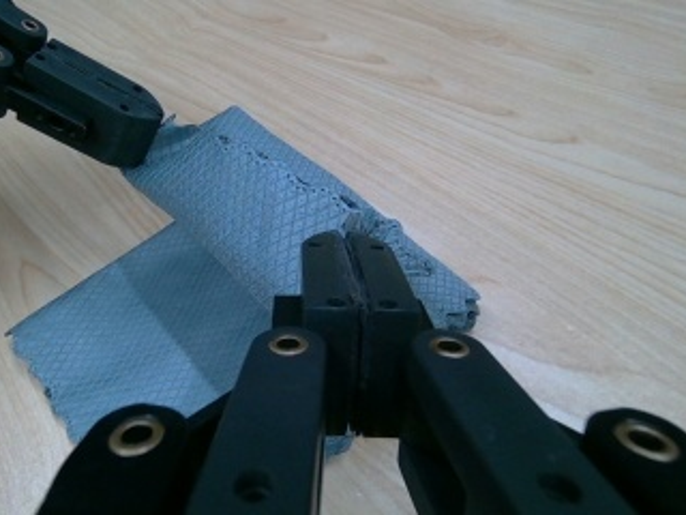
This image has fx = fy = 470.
How far does the cloth seen at (x=161, y=322) lie from the point of view of this shot?
Options: 24.4 inches | 10.4 inches | 15.9 inches | 6.8 inches
6.8 inches
Could you work out the distance between point (x=326, y=265) and the cloth seen at (x=161, y=322)?
Options: 2.2 inches | 4.3 inches
4.3 inches
Which one is farther, camera-wise: point (x=397, y=80) or point (x=601, y=290)?
Options: point (x=601, y=290) | point (x=397, y=80)
point (x=397, y=80)
the depth at point (x=665, y=389)?
Options: 6.1 inches | 3.2 inches
6.1 inches
Report the depth value at point (x=543, y=258).
Options: 16.1 inches | 76.0 inches | 34.9 inches | 7.4 inches
7.4 inches
